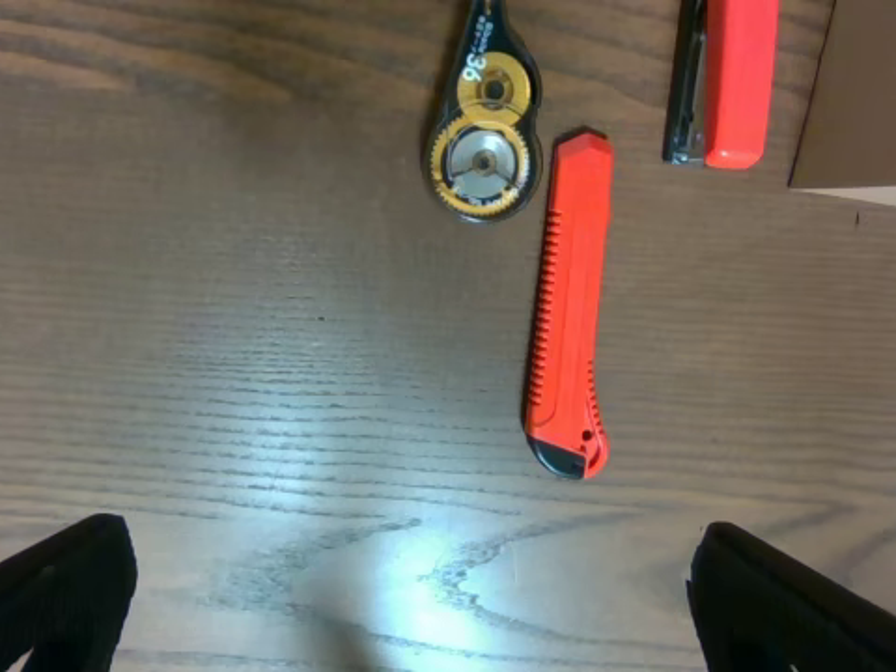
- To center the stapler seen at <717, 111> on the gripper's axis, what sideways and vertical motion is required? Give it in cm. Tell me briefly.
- About 11.2 cm right and 5.0 cm up.
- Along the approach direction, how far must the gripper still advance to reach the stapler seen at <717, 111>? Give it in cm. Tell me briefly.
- 16.2 cm along the approach axis.
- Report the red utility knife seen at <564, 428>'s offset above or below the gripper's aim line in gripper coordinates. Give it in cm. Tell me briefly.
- It's 8.0 cm down in the gripper's frame.
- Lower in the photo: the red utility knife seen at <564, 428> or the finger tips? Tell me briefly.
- In the photo, the finger tips appear lower than the red utility knife seen at <564, 428>.
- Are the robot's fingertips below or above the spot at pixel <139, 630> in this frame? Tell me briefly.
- The robot's fingertips appear above the spot at pixel <139, 630> in the frame.
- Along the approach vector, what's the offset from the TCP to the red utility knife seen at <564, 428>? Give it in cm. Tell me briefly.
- 15.0 cm.
